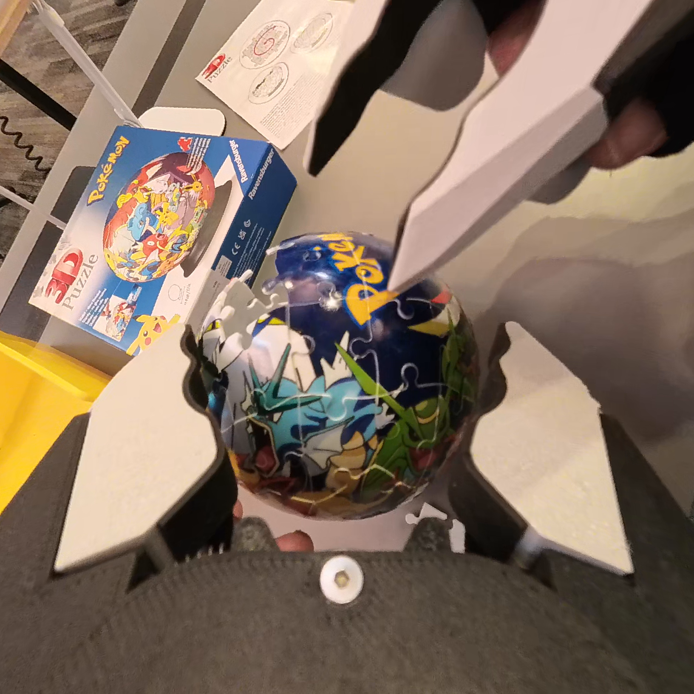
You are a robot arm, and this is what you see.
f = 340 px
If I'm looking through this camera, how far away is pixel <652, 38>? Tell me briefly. It's about 61 millimeters away.
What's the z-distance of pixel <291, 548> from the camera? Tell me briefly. Looks like 121 millimeters.
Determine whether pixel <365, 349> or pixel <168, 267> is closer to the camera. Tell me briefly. That's pixel <365, 349>.
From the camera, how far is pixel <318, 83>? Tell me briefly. It's roughly 325 millimeters from the lens.
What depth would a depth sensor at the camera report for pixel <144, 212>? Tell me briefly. Somewhere near 289 millimeters.
